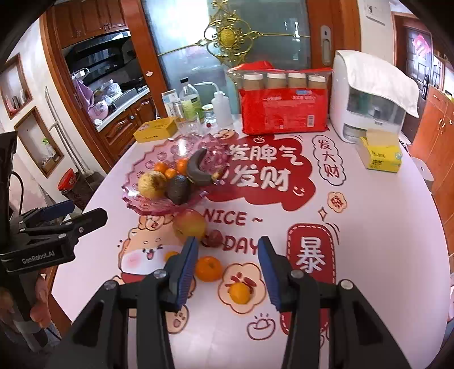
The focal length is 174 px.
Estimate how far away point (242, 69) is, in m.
0.399
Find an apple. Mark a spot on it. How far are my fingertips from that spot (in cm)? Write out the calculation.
Where the fingertips would meet: pixel (229, 243), depth: about 12.9 cm
Apple: pixel (189, 224), depth: about 29.3 cm
Forward = object depth - fingertip depth = 29.3 - 12.9 = 16.4 cm
Right of the fingertips: about -6.7 cm
Down from the fingertips: about 1.4 cm
Total distance = sqrt(forward^2 + right^2 + down^2) = sqrt(16.4^2 + (-6.7)^2 + 1.4^2) = 17.8 cm
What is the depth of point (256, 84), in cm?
40.6
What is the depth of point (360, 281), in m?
0.217
